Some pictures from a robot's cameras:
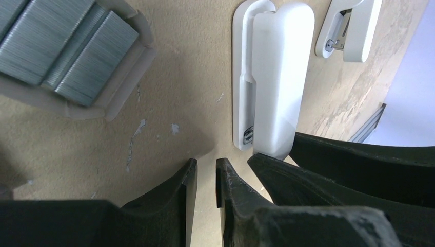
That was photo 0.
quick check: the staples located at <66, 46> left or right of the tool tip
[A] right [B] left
[B] left
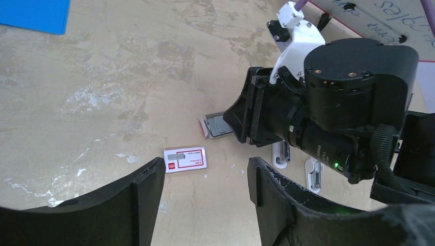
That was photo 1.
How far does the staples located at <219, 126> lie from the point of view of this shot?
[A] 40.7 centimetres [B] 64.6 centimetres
[A] 40.7 centimetres
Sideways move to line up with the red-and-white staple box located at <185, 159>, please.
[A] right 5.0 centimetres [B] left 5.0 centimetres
[B] left 5.0 centimetres
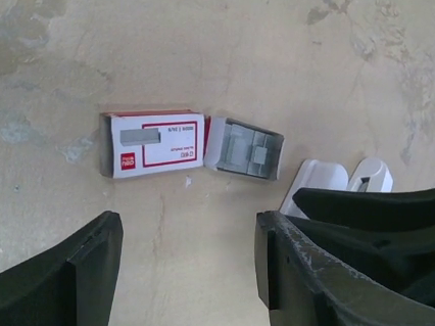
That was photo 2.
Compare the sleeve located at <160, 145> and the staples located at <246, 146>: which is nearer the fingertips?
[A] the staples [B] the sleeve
[B] the sleeve
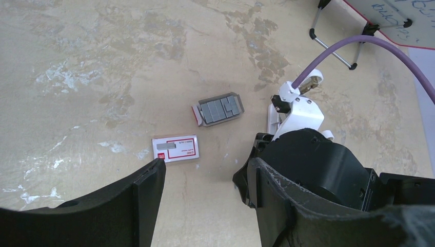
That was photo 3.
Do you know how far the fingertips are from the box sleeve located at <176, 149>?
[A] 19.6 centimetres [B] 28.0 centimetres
[A] 19.6 centimetres
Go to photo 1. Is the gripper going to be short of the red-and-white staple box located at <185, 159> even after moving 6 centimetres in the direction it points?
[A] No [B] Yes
[B] Yes
